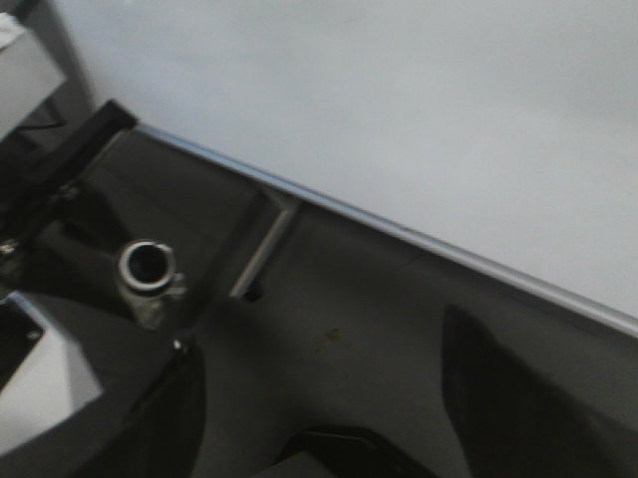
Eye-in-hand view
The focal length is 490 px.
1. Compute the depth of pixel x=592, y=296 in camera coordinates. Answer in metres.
In this image, the depth of pixel x=592, y=296 is roughly 0.387 metres.
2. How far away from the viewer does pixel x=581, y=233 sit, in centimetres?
The z-distance from the camera to pixel x=581, y=233 is 36.1 centimetres.
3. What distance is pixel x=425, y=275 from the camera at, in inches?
Measured from the camera, pixel x=425, y=275 is 46.5 inches away.
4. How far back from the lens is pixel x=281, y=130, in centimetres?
The estimated depth of pixel x=281, y=130 from the camera is 52.5 centimetres.
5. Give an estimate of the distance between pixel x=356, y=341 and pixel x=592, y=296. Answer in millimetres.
The 3D distance between pixel x=356, y=341 and pixel x=592, y=296 comes to 823 millimetres.
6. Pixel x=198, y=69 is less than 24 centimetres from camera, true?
no
